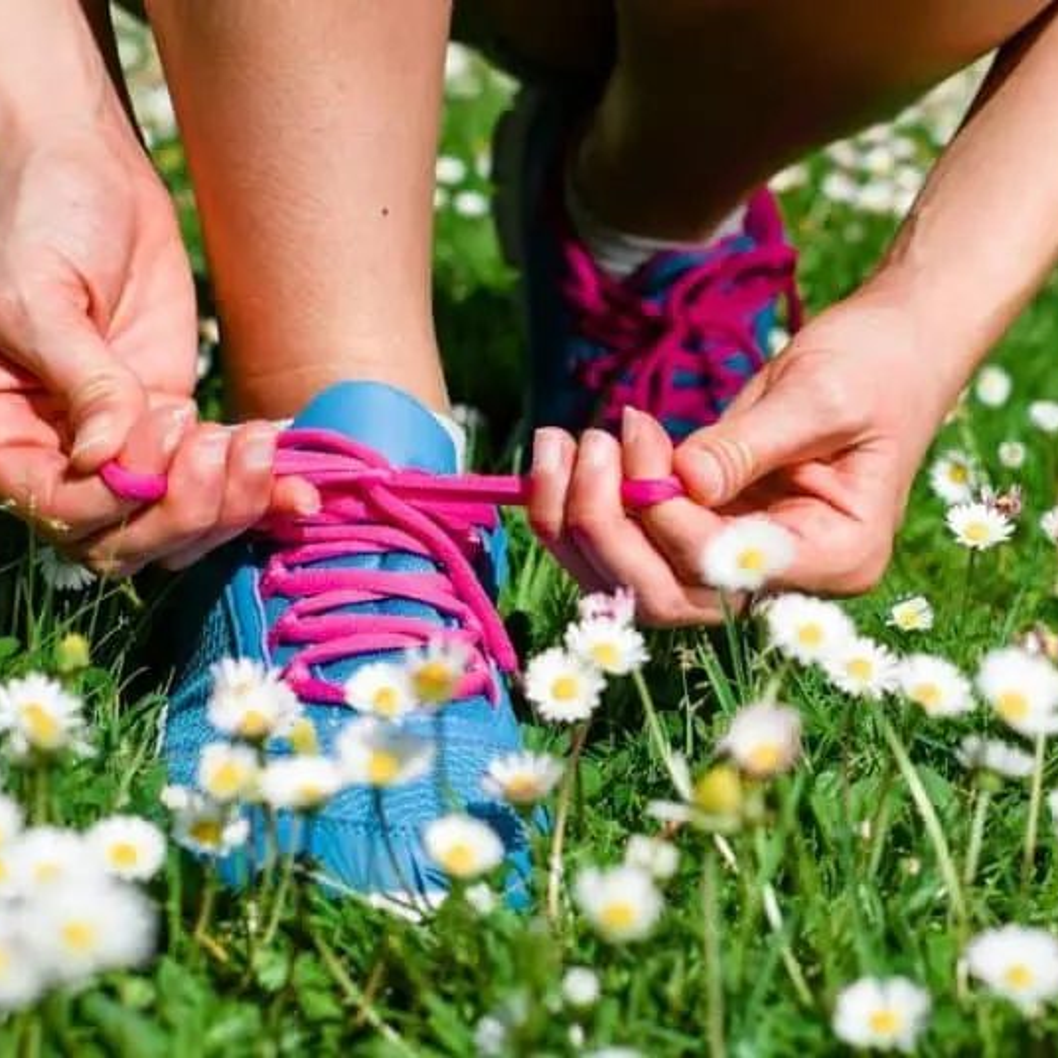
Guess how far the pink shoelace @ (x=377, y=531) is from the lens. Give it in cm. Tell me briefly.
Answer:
101.9 cm from the camera.
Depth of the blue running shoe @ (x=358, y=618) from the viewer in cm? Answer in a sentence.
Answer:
Its depth is about 100.4 cm.
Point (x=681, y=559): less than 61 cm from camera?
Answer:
No
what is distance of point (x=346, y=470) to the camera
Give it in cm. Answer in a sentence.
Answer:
The depth is 101.1 cm.
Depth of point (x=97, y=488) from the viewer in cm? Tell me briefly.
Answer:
Estimated at 97.0 cm.
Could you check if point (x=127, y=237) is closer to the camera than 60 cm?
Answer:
No
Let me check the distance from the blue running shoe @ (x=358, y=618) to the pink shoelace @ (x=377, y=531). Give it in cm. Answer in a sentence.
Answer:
It comes to 2.9 cm.
